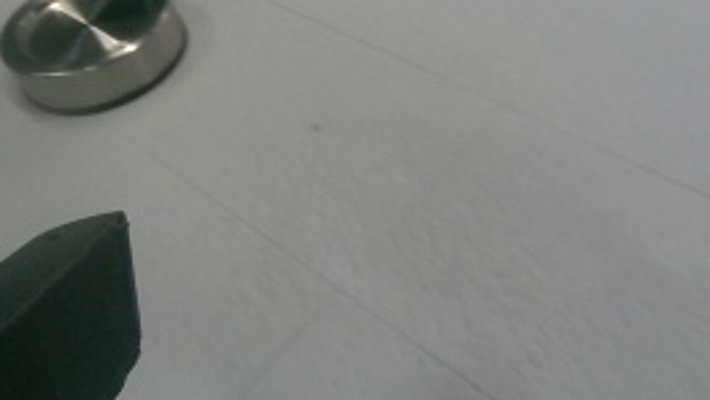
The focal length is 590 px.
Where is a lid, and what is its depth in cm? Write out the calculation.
Position in the image: (93, 36)
Endpoints: (17, 78), (172, 1)
Size in pixels = √((172 - 17)² + (78 - 1)²) = 173 px
Real size ≈ 6.7 cm
Distance from the camera = focal length × real size / size in pixels = 590 × 6.7 / 173 = 22.8 cm
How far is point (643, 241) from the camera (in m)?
0.178
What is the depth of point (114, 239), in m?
0.081
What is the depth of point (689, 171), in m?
0.192
